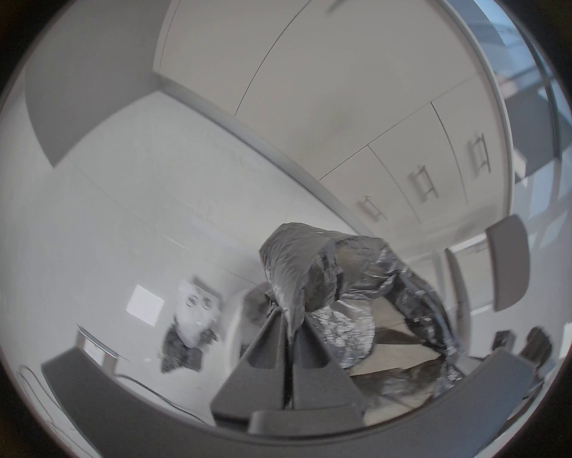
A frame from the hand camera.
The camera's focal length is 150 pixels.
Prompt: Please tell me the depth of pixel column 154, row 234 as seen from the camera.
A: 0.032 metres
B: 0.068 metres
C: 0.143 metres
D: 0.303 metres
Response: D

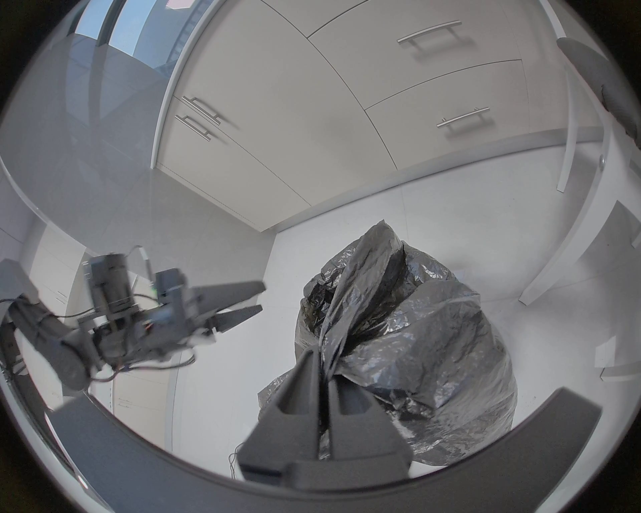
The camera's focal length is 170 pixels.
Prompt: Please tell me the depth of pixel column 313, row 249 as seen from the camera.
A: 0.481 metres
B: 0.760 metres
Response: B

